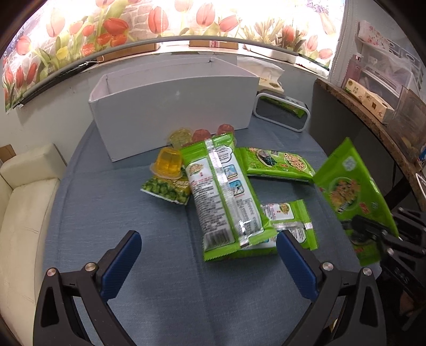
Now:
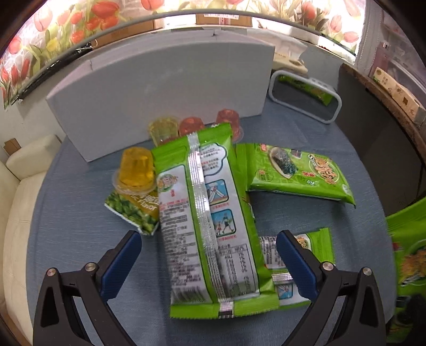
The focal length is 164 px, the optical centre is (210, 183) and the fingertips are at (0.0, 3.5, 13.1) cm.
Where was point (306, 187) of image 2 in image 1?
[283, 172]
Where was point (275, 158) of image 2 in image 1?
[260, 156]
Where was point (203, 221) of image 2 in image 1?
[224, 187]
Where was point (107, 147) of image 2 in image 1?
[132, 150]
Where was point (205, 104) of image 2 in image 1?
[206, 120]
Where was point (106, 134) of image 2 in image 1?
[135, 139]
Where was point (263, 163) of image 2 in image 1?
[253, 159]
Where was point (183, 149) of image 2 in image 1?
[202, 149]
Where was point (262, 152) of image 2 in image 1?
[252, 152]
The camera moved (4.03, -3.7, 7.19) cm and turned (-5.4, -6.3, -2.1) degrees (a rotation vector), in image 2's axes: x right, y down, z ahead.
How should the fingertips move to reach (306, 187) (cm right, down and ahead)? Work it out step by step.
Same point in image 1: (283, 172)
Lens distortion: large, but it has little effect on this depth
Without the rotation = (283, 172) rotated by (5.4, 6.3, 2.1) degrees = (307, 158)
Parallax in y = 158 - 187 = -29 px
Pixels from centre = 158 - 183 = -25 px
Depth = (focal length × move down - pixels from centre × move ahead) / parallax = (164 × (-3.7) - (-25) × 7.19) / (-29) = (-606.8 - (-179.75)) / (-29) = -427.05 / (-29) = 14.7 cm
Right of the camera ≈ 9.8 cm
Down from the camera ≈ 0.3 cm
From the fingertips = (right, down, depth) - fingertips = (9.8, 0.3, 14.7) - (0.0, 3.5, 13.1) = (9.8, -3.2, 1.6) cm
Between the fingers? no
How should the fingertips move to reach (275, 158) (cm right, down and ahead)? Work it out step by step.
Same point in image 1: (260, 156)
Lens distortion: too large to triangulate
Depth by eye ≈ 16.3 cm
Right of the camera ≈ 6.9 cm
Down from the camera ≈ -2.7 cm
From the fingertips = (right, down, depth) - fingertips = (6.9, -2.7, 16.3) - (0.0, 3.5, 13.1) = (6.9, -6.2, 3.2) cm
Between the fingers? no
